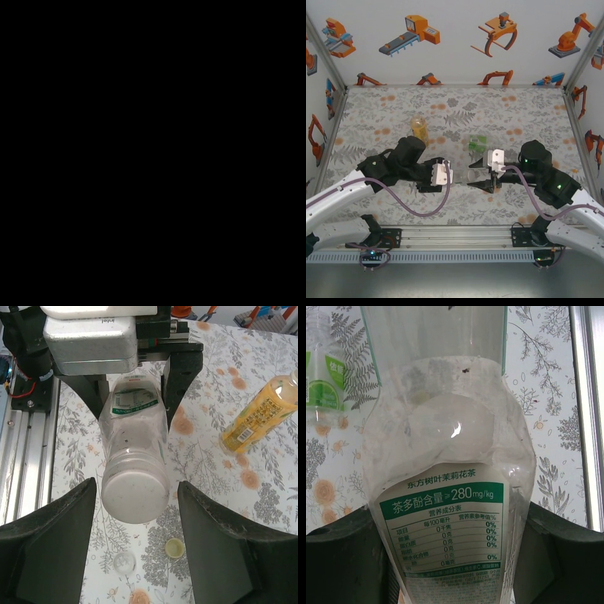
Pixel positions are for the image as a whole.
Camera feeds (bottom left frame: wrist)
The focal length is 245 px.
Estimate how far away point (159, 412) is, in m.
0.196
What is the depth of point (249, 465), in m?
0.507
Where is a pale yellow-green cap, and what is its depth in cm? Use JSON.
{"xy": [174, 547], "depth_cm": 39.8}
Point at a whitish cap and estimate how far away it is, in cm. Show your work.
Position in the image: (124, 561)
Opposite edges: (113, 563), (136, 563)
Span in the image = 136 − 113 = 23 px
Physical span ≈ 3.6 cm
Distance = focal length × physical span / span in the image = 245 × 3.6 / 23 = 38.3 cm
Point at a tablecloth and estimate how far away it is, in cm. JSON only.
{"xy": [287, 492], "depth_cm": 49.5}
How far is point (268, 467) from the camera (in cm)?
51.4
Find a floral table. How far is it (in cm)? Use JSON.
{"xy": [287, 511], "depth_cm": 47.5}
